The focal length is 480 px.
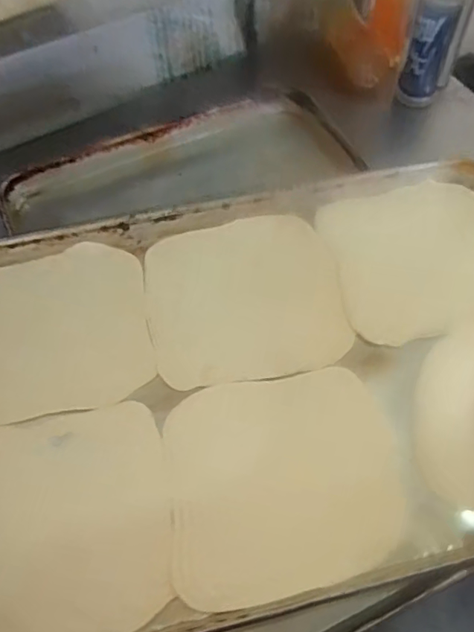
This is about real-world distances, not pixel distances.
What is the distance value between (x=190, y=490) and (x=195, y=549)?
4.8cm

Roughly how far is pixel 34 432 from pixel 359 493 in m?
0.28

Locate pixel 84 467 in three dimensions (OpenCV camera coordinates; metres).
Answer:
(-0.131, 0.134, 0.409)

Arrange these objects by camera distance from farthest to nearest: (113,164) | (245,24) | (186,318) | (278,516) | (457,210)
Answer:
(245,24) > (113,164) > (457,210) > (186,318) > (278,516)

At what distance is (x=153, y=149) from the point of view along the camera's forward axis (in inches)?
26.12

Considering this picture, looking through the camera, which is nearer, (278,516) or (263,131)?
(278,516)

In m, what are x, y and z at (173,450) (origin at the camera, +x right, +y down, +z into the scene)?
(-0.055, 0.119, 0.407)

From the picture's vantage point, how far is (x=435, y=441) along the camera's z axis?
40.4 cm

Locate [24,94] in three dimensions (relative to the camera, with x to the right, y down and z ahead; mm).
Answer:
(-365, -363, 980)

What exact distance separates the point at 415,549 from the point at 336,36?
93.8cm

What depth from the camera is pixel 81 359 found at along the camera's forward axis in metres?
0.47

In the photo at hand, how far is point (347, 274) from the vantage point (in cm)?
50.2

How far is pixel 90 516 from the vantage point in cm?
39.1

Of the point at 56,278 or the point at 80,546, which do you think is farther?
the point at 56,278

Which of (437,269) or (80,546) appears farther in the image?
(437,269)

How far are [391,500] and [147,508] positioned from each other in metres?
0.20

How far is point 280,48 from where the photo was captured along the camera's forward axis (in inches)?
42.91

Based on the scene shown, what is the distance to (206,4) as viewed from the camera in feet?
3.26

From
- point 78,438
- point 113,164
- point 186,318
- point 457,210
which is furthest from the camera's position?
point 113,164

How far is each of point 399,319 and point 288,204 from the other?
0.567ft

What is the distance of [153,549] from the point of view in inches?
14.33

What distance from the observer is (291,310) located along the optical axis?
19.11 inches

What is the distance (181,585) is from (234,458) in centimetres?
11.0
